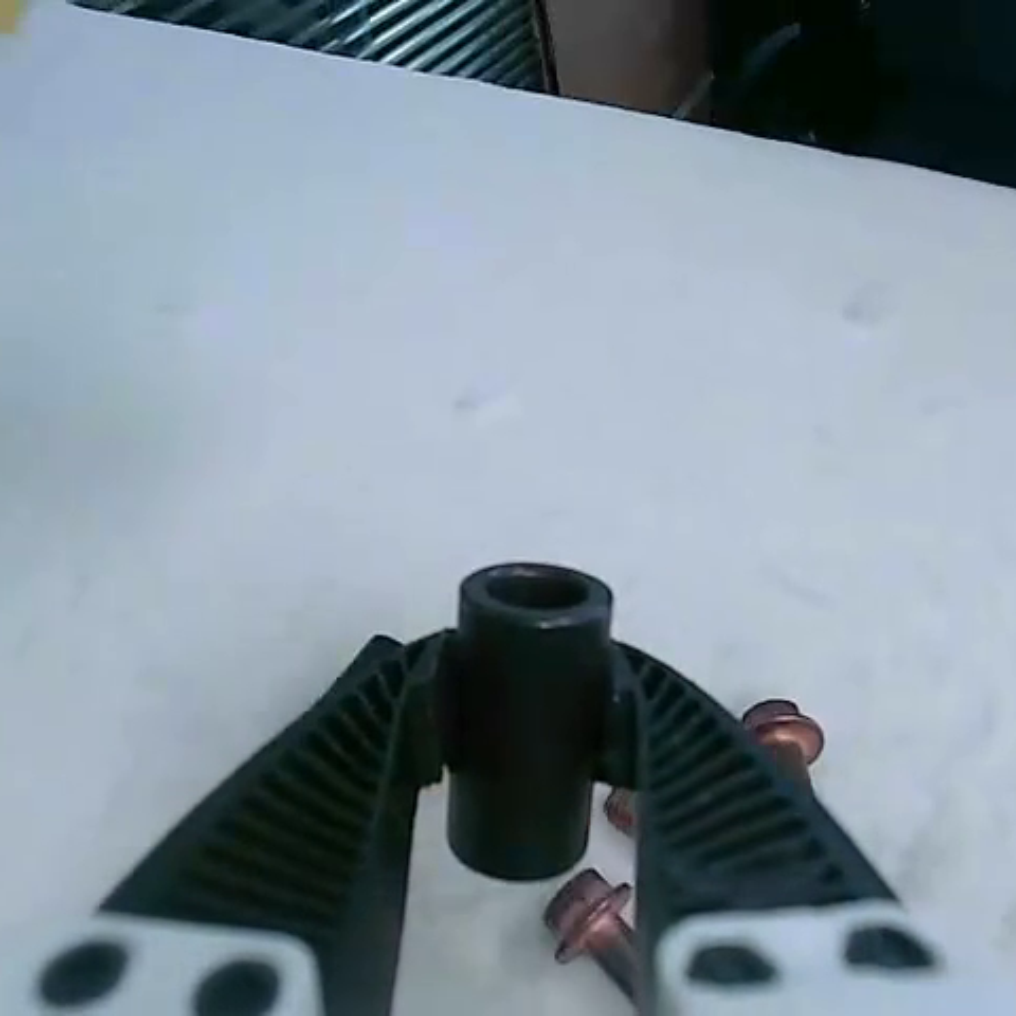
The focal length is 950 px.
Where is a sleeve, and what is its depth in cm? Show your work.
Location: (530, 710)
Edges: (491, 874), (554, 566)
Size in pixels = √((554 - 491)² + (874 - 566)²) = 314 px
Real size ≈ 4.1 cm
Depth = focal length · real size / size in pixels = 950 · 4.1 / 314 = 12.4 cm
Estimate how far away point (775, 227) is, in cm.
38.9
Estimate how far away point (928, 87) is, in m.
0.496
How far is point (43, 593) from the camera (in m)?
0.271
